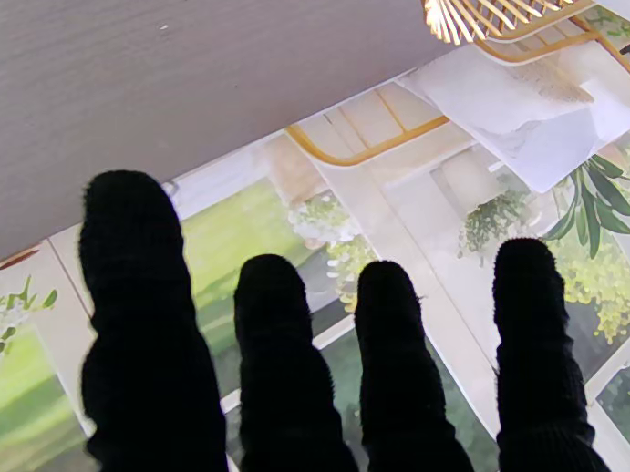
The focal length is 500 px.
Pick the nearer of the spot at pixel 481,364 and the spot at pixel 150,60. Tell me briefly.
The spot at pixel 150,60 is nearer the lens.
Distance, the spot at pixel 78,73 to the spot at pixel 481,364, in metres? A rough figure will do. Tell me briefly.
Around 0.44 metres, point to point.
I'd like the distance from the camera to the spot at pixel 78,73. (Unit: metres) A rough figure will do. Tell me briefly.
It's roughly 0.31 metres from the lens.
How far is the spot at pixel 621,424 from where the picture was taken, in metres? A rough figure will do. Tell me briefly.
Roughly 0.51 metres from the viewpoint.
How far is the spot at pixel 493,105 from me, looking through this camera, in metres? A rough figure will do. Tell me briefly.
About 0.60 metres.
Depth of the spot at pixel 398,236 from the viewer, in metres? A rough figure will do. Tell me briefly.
The camera is 0.54 metres from the spot at pixel 398,236.
